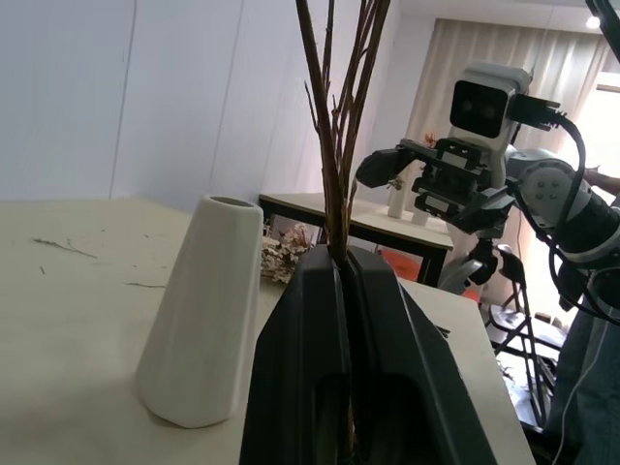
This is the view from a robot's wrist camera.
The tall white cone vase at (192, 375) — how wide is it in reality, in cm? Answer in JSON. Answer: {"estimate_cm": 6.5}
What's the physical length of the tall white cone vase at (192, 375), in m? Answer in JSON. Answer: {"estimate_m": 0.152}
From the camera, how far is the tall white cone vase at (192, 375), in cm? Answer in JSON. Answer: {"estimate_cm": 24.6}
